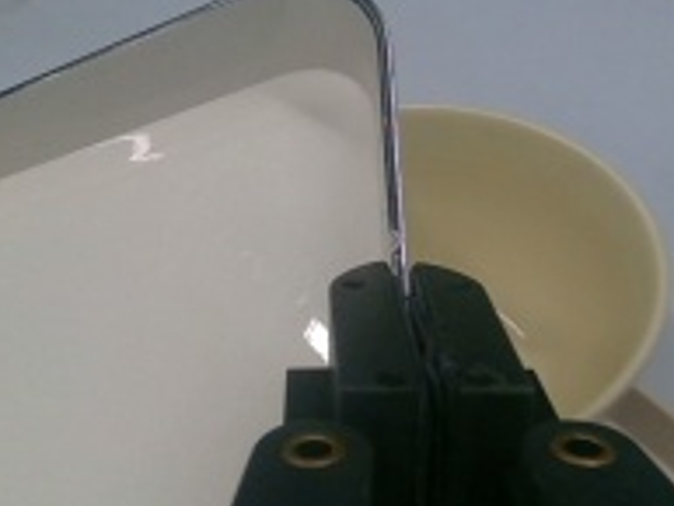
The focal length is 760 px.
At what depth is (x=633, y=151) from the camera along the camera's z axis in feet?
0.987

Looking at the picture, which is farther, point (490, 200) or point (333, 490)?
point (490, 200)

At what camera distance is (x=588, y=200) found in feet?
0.659

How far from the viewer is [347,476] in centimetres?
6.6

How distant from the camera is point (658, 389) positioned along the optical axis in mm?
224

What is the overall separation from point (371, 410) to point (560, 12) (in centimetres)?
34.8

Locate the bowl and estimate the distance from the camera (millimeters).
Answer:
[539,263], 224 millimeters

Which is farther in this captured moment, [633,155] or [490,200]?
[633,155]

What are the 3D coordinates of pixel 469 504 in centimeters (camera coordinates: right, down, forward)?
(1.4, 2.6, 7.7)

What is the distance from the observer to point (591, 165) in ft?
0.646

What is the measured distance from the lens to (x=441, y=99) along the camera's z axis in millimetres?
340

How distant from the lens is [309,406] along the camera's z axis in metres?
0.084

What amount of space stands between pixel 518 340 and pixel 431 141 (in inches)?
2.66

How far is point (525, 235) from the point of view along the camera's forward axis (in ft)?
0.733

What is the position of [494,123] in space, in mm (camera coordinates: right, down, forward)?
(44, -36, 214)

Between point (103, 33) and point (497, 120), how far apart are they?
0.935 feet

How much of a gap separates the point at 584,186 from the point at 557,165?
1.0 centimetres

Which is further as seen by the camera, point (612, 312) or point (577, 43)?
point (577, 43)

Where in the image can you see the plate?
(29,368)
